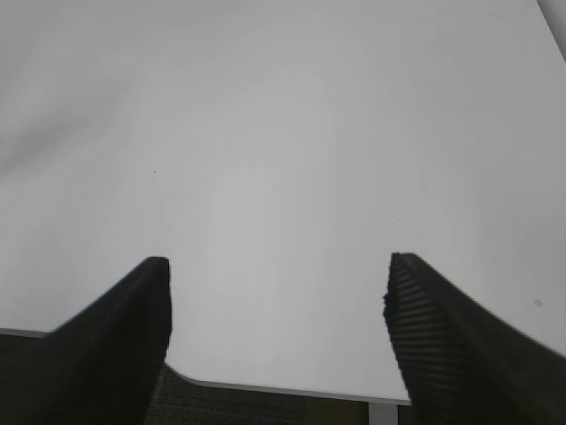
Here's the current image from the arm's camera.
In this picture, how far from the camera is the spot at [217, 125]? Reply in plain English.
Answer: Around 18.7in.
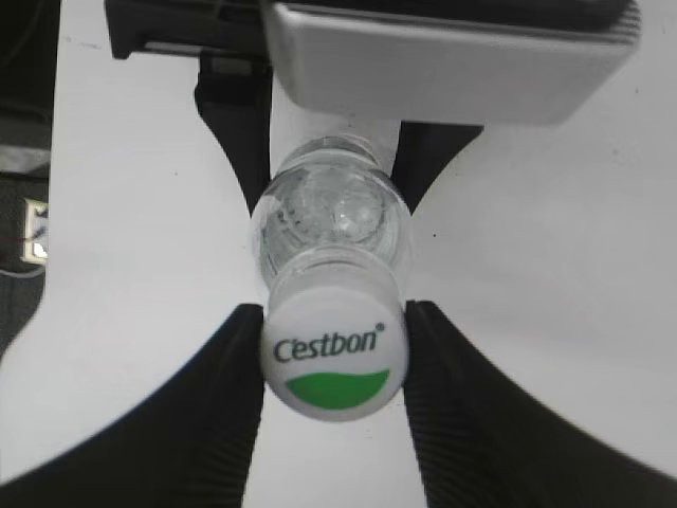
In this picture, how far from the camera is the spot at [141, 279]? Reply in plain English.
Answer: Around 11.6in.
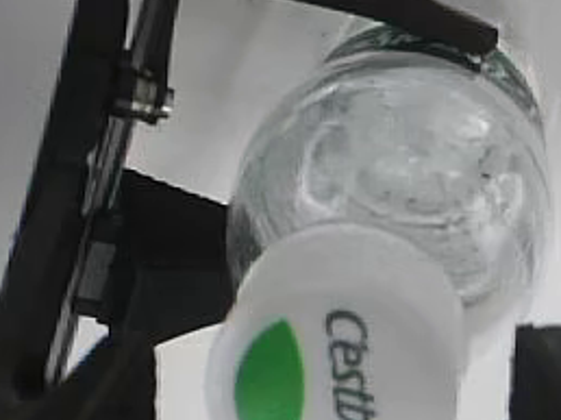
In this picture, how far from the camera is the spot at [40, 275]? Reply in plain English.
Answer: Around 8.8in.
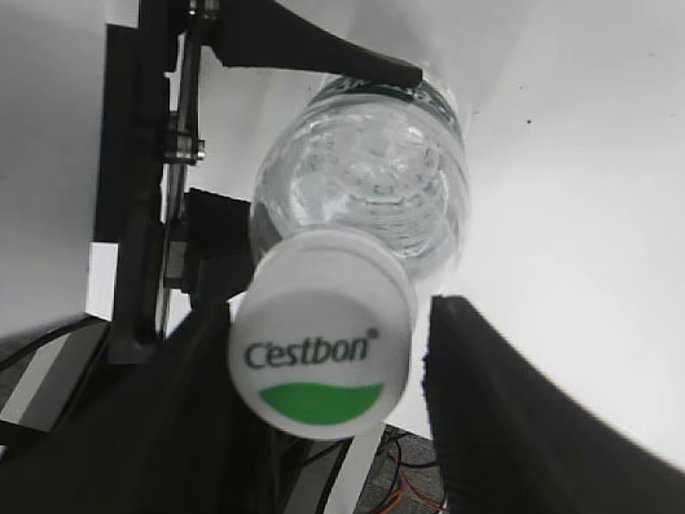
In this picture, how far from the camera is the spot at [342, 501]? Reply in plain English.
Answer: Around 26.3in.
